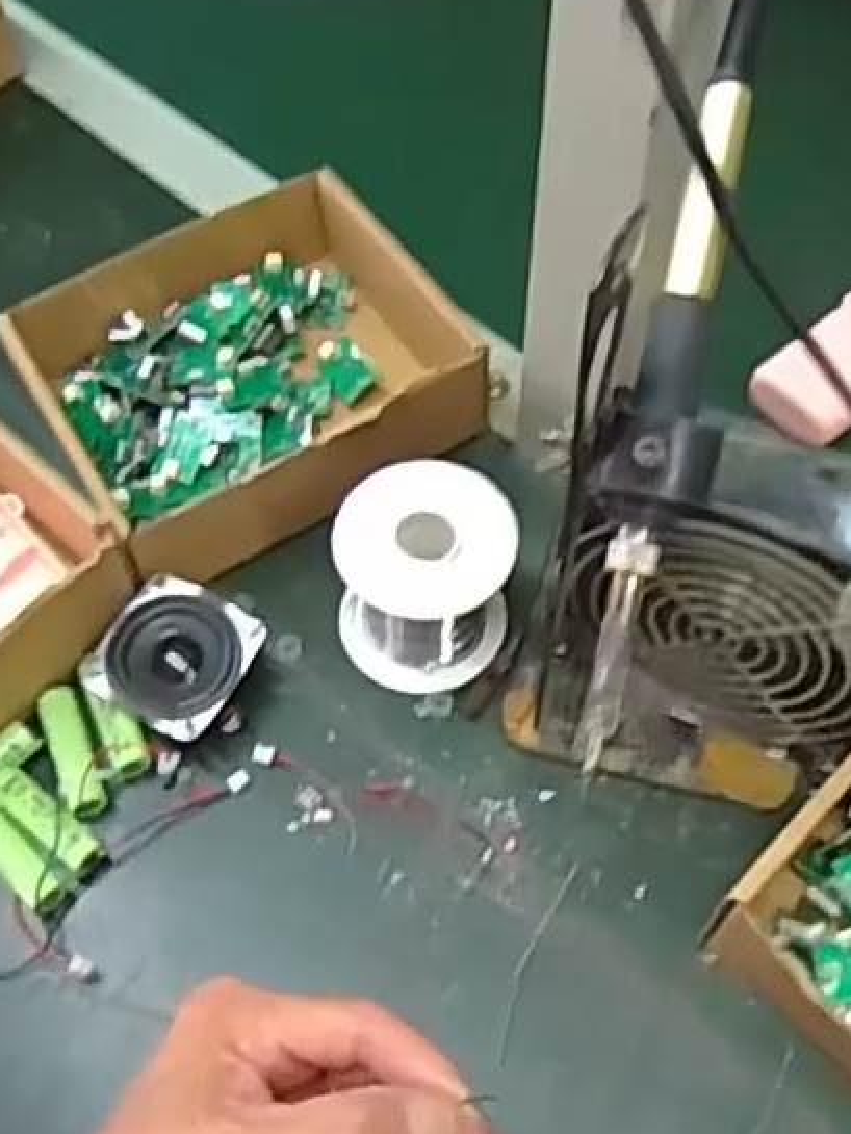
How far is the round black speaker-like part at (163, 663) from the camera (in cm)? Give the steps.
Edge pixels: (212, 593), (136, 721)
Physical span ≈ 5.8 cm
Apparent span = √((212 − 136)² + (721 − 593)²) = 149 px
Focal length ≈ 1250 px
Depth = focal length × physical span / apparent span = 1250 × 5.8 / 149 = 48.7 cm
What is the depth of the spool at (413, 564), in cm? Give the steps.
Edge pixels: (424, 459), (424, 698)
Physical span ≈ 9.0 cm
Apparent span = 698 − 459 = 239 px
Depth = focal length × physical span / apparent span = 1250 × 9.0 / 239 = 47.1 cm
